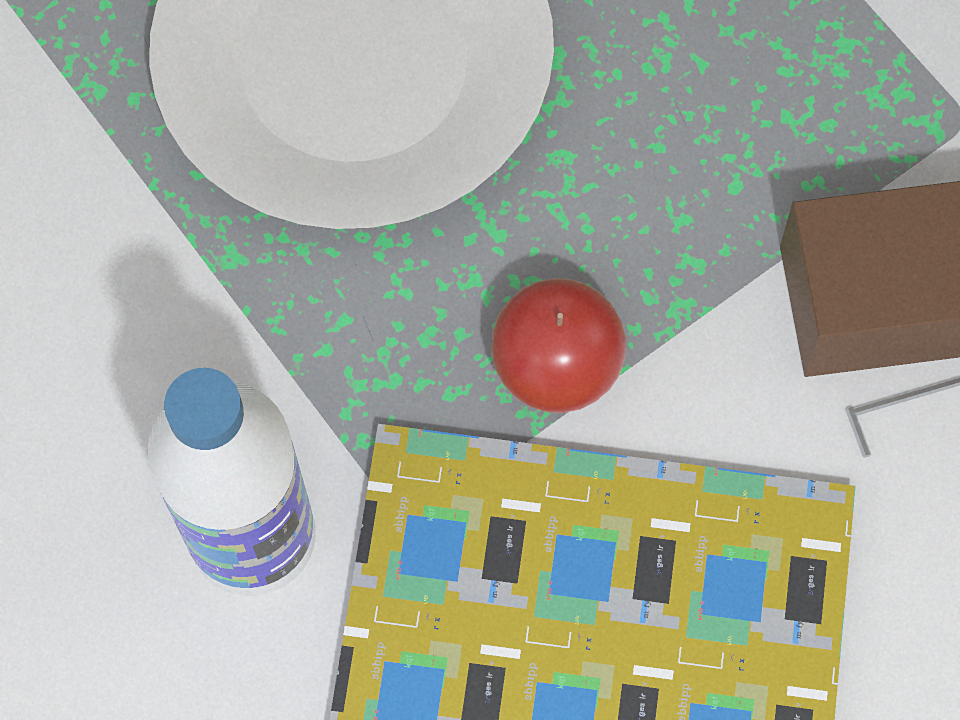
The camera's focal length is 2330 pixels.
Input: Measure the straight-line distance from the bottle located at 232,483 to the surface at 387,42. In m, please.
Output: Approx. 0.31 m.
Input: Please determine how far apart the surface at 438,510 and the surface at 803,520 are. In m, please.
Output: Approx. 0.17 m.
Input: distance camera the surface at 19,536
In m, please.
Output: Approx. 1.09 m.
